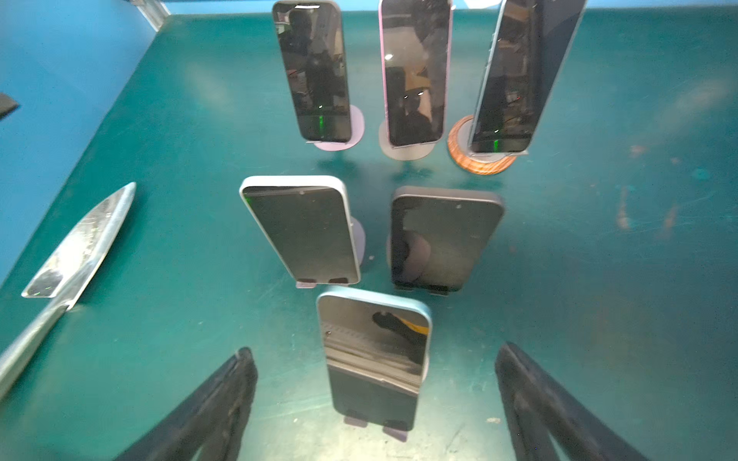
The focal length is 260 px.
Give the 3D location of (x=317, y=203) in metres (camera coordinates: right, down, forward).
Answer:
(-0.037, -0.005, 0.176)

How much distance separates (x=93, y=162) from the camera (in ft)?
1.354

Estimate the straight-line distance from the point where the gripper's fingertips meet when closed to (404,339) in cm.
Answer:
7.6

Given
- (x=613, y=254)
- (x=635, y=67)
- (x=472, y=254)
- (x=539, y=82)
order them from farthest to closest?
(x=635, y=67) → (x=613, y=254) → (x=539, y=82) → (x=472, y=254)

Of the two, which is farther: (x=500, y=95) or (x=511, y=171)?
(x=511, y=171)

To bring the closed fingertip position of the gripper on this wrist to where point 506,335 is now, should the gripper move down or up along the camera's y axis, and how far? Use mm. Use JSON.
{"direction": "down", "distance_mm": 71}

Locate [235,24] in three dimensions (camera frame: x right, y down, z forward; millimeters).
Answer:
(-276, -354, 525)

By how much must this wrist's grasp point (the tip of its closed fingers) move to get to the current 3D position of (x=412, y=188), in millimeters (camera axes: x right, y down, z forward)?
(26, -64, 66)

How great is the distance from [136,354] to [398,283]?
1.017ft

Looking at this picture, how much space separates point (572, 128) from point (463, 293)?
0.270 meters

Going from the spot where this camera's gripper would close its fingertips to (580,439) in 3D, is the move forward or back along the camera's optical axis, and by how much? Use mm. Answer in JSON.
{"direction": "back", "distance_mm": 36}

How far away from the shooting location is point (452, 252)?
0.668 ft

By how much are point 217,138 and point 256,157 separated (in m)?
0.081

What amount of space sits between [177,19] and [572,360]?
854mm

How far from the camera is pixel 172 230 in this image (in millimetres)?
354

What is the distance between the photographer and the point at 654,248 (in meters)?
0.291

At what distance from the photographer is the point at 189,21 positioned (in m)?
0.541

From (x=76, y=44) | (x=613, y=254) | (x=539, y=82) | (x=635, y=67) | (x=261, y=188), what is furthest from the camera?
(x=76, y=44)

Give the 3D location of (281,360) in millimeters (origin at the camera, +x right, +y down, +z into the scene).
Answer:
(-98, 152, 281)

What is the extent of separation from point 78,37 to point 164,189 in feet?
1.011

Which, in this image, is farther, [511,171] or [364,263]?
[511,171]

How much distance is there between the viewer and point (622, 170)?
0.329 m

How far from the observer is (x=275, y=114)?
420 millimetres

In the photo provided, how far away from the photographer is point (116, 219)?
0.346 m

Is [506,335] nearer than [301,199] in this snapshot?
No

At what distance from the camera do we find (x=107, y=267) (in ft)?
1.117

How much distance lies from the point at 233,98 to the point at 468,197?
0.445 metres
